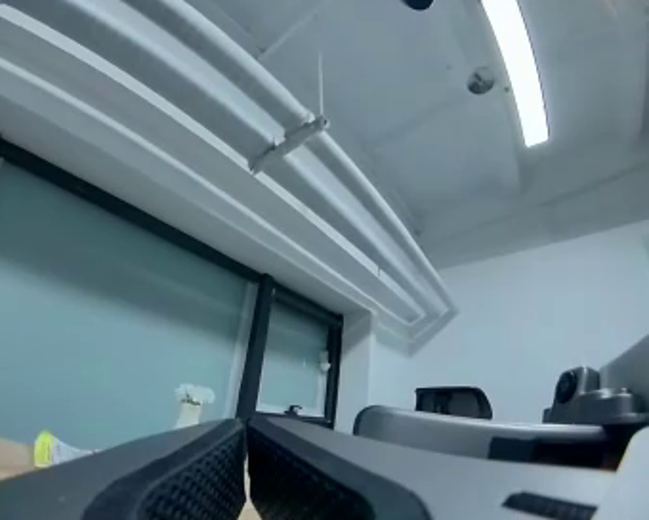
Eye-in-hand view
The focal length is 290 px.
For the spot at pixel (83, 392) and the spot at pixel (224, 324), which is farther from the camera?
the spot at pixel (224, 324)
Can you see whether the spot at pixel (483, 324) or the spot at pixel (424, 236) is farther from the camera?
the spot at pixel (424, 236)
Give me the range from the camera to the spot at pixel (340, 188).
1.55 m
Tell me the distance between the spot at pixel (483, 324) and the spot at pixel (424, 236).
1.24 m
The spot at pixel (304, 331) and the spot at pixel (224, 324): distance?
0.73 m
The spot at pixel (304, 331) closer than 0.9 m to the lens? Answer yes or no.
no
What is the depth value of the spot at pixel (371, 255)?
1.94 m
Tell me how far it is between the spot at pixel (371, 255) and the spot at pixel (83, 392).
1.77 m
